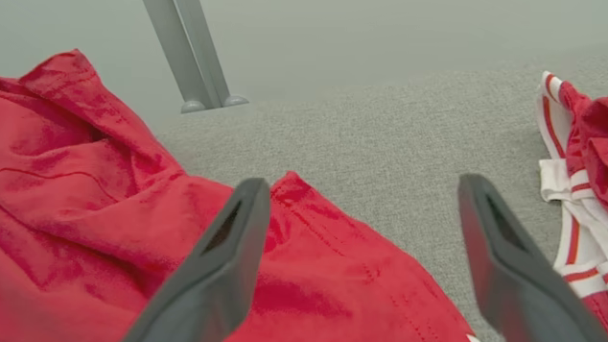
1. I want to know how far pixel 102,58 is from the camera. (Unit: mm) Roughly is fine.
Roughly 720 mm from the viewpoint.
2. Using depth, how far is pixel 102,58 from pixel 315,167, in mm? Roughly is fine.
Roughly 542 mm.
3. how far is pixel 542,181 from pixel 337,301 in real life
(Unit: mm) Roughly is fine.
About 130 mm, straight-line.
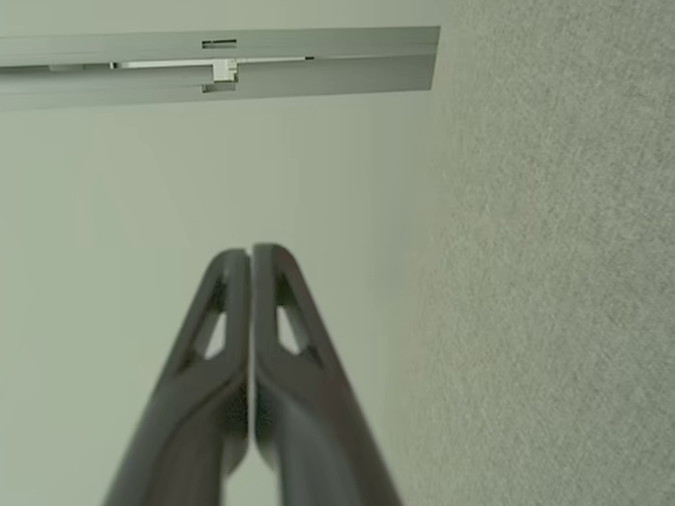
4. I want to know how far pixel 99,225 is from the camera. (Unit: mm) Roughly is fine.
Roughly 797 mm from the viewpoint.
5. Using depth, how far is pixel 170,49 from pixel 99,225, in mm? Roughly is fine.
Roughly 240 mm.
6. how far is pixel 664,354 from pixel 520,38 in real life
(Unit: mm) Roughly is fine.
About 137 mm, straight-line.
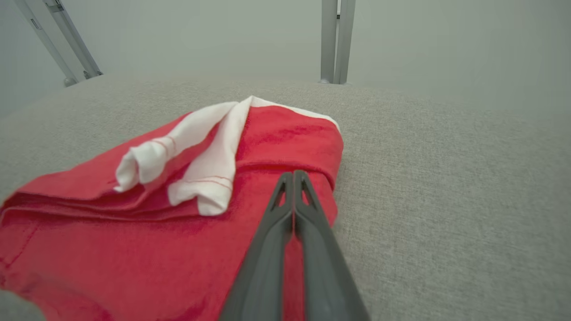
7. I want to know how far pixel 82,67 is from the camera. (Unit: mm) Roughly is fine.
Roughly 894 mm from the viewpoint.
8. Using depth, how far is pixel 448,245 from pixel 401,270, in mm? Roughly is fine.
Roughly 35 mm.
9. how far is pixel 399,191 from pixel 309,31 in real life
(Unit: mm) Roughly is fine.
About 545 mm, straight-line.
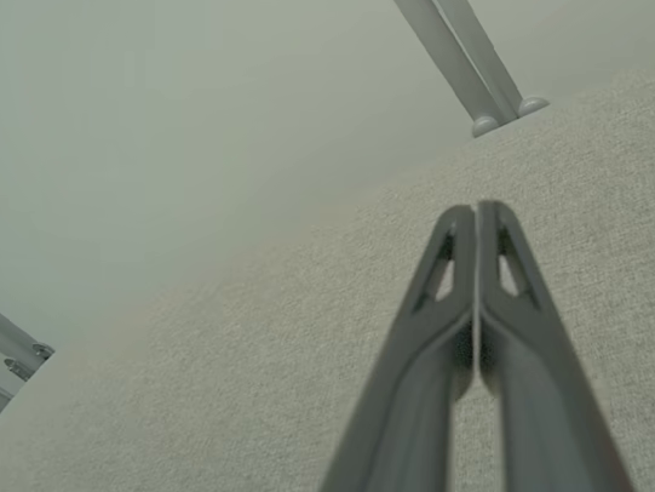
10. I want to know how far pixel 372,156 is from the camera. (Unit: mm) Roughly is fine.
Roughly 835 mm from the viewpoint.
11. Using depth, how far is pixel 550,33 from pixel 649,30, in mm? Roughly is fine.
Roughly 113 mm.
12. how far is pixel 9,62 from pixel 443,35 in real life
(Unit: mm) Roughly is fine.
About 608 mm, straight-line.
